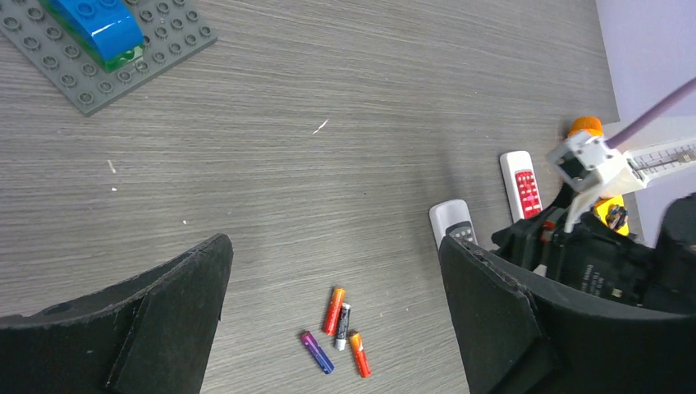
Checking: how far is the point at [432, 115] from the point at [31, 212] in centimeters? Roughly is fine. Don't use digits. forty centimetres
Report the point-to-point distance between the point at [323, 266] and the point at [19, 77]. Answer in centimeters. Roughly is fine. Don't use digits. twenty-eight centimetres
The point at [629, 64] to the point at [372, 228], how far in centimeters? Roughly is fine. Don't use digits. seventy-two centimetres
